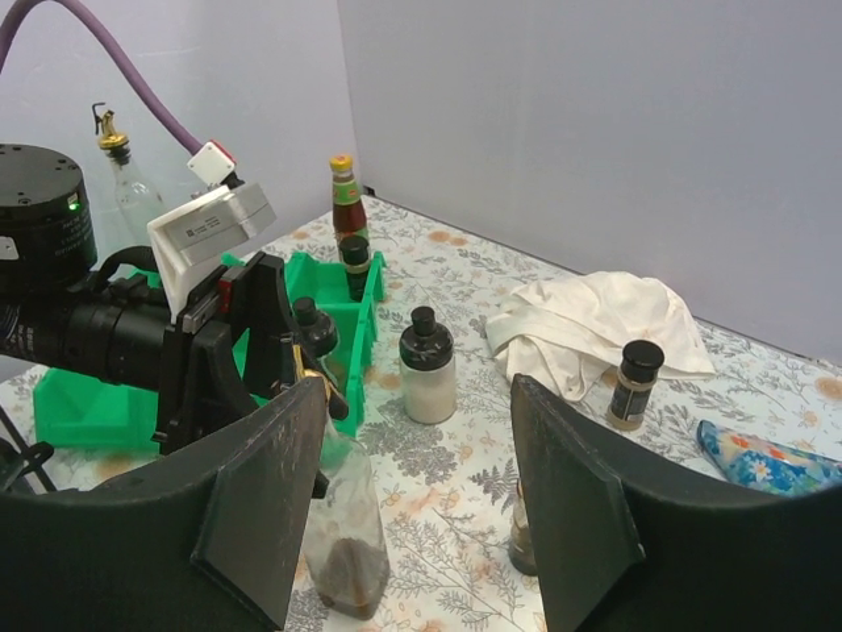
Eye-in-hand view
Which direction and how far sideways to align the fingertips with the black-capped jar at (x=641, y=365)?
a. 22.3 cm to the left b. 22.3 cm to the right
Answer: b
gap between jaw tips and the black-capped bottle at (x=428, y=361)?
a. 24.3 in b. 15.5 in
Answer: b
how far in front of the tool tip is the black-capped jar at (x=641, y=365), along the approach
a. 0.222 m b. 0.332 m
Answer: a
